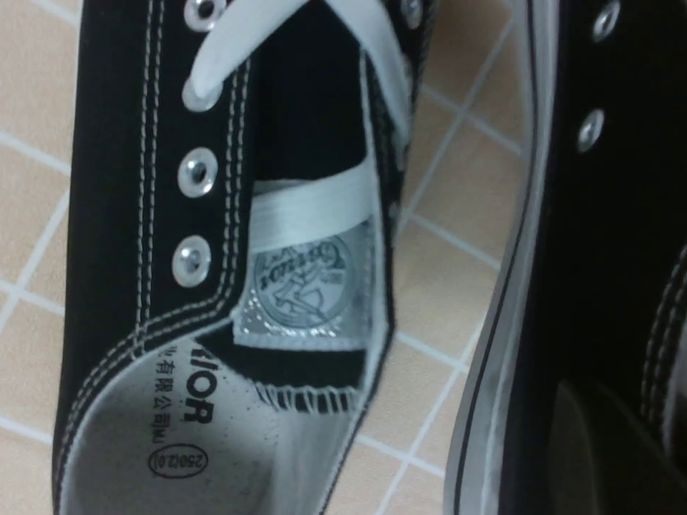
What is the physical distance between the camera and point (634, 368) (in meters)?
0.108

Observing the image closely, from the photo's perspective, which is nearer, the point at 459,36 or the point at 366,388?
the point at 366,388

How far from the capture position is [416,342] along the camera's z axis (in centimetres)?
23.3

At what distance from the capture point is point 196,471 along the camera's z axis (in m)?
0.199

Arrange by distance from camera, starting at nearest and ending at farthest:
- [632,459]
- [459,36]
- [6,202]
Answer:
[632,459] < [6,202] < [459,36]

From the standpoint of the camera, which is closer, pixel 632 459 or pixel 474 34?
pixel 632 459

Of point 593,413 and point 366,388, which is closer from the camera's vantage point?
point 593,413

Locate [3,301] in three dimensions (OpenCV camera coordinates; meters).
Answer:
(-0.101, 0.013, 0.196)

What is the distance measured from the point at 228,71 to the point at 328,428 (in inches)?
3.50

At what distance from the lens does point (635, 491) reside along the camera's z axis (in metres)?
0.084

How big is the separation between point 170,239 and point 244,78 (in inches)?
1.42

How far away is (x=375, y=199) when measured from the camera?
0.438 ft

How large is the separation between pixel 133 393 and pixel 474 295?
0.399 ft

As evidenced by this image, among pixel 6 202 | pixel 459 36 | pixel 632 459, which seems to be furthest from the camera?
pixel 459 36

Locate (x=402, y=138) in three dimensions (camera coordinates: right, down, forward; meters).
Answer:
(0.013, -0.026, 0.142)

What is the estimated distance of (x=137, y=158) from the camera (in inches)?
5.57

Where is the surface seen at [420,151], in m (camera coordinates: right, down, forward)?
(0.026, -0.036, 0.222)

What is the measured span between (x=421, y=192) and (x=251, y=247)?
0.347 feet

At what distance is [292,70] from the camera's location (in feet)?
0.440

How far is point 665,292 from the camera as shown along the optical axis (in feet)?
0.339

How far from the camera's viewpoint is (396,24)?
144 millimetres

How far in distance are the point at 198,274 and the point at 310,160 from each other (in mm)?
32

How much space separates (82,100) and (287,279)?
0.074 metres
